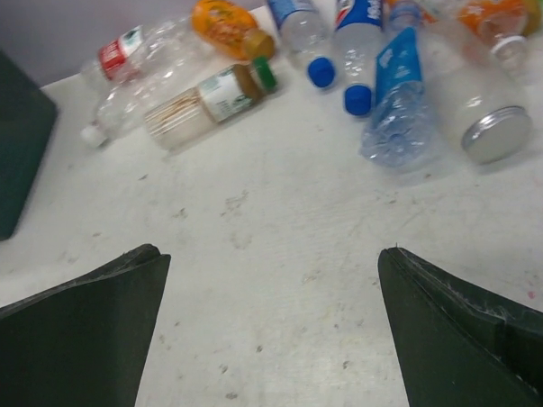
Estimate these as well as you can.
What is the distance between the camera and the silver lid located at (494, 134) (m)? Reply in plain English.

The silver lid located at (494, 134) has a depth from the camera of 0.309 m.

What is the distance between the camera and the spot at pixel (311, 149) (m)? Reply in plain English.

The spot at pixel (311, 149) has a depth from the camera of 0.428 m.

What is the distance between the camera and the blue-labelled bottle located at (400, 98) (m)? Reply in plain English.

The blue-labelled bottle located at (400, 98) has a depth from the camera of 0.337 m.

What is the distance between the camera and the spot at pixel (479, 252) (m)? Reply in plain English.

The spot at pixel (479, 252) has a depth from the camera of 0.310 m.

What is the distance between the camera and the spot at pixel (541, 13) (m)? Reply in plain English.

The spot at pixel (541, 13) has a depth from the camera of 0.373 m.

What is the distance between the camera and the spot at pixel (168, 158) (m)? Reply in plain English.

The spot at pixel (168, 158) has a depth from the camera of 0.512 m.

